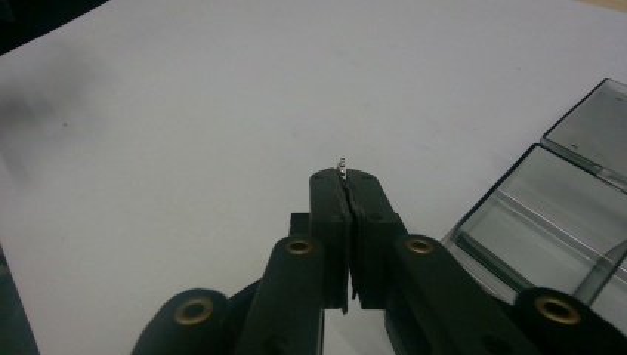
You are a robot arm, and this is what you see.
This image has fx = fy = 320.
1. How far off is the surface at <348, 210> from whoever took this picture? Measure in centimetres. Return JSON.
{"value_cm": 8.6}
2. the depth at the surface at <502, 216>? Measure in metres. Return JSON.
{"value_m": 0.200}
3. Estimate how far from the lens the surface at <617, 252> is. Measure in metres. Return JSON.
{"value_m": 0.174}
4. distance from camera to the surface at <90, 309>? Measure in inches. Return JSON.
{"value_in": 8.1}
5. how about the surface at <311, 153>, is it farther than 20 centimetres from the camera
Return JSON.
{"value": true}
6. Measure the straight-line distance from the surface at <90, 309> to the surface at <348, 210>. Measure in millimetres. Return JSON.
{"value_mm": 208}
